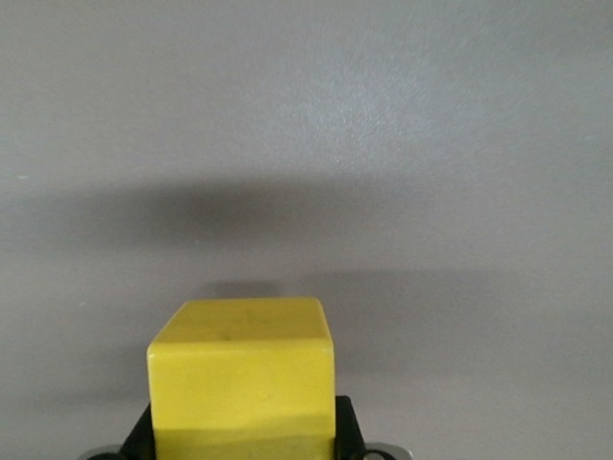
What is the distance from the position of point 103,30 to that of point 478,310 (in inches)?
8.05

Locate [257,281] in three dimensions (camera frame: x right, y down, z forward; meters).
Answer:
(-0.022, 0.024, 0.211)

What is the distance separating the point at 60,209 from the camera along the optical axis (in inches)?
8.11

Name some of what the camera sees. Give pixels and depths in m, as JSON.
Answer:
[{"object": "block", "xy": [243, 411], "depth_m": 0.122}]

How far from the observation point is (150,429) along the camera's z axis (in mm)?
130

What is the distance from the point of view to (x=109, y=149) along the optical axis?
7.98 inches

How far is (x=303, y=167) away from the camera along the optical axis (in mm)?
204

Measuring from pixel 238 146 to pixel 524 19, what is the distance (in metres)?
0.128

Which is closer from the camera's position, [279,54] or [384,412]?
[279,54]

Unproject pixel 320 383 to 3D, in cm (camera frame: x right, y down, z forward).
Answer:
(0.4, 4.1, 12.3)

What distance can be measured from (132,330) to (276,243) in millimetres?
80

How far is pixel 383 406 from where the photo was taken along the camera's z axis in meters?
0.219

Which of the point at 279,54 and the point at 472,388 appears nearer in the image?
the point at 279,54

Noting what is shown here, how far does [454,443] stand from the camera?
22.2cm

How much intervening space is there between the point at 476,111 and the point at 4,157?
8.17 inches

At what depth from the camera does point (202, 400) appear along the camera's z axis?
12.2 cm

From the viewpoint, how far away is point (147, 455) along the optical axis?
0.394 feet
